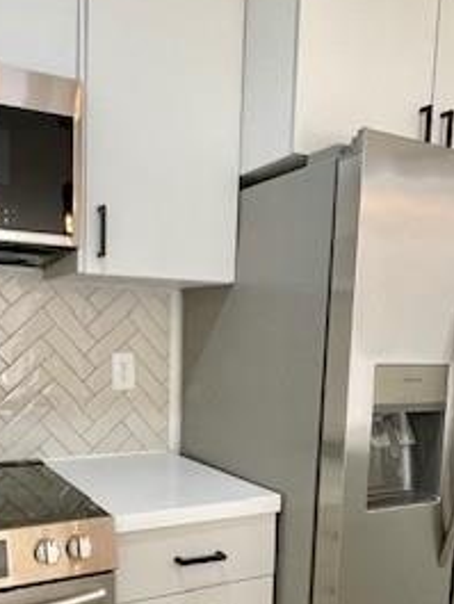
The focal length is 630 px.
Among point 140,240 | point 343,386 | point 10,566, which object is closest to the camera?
point 10,566

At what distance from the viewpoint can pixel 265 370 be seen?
1732 millimetres

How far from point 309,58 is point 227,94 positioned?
26 cm

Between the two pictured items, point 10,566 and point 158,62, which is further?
point 158,62

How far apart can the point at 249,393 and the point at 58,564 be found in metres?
0.75

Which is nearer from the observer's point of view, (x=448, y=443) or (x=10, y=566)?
(x=10, y=566)

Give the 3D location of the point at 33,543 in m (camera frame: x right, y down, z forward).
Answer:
(-0.40, 0.50, 1.21)

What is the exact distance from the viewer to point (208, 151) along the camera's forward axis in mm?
1867

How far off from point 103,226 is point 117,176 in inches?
5.6

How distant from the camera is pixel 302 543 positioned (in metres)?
1.54

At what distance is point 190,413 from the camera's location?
2.10 m

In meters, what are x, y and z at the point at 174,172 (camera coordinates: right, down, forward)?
(-0.16, -0.34, 1.81)

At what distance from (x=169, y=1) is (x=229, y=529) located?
1393 mm

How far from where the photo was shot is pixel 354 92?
1.81 meters

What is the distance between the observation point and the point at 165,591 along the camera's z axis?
1445 millimetres

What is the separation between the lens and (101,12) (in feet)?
5.61

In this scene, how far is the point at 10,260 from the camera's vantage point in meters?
1.80

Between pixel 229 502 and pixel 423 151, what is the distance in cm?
93

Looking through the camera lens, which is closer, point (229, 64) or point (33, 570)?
point (33, 570)

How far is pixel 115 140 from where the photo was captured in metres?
1.72

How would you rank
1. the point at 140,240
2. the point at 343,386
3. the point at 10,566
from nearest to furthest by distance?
the point at 10,566 < the point at 343,386 < the point at 140,240

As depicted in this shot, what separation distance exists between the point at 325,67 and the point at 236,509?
3.74 feet

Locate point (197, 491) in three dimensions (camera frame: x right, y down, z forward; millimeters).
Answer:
(-82, 509, 1629)
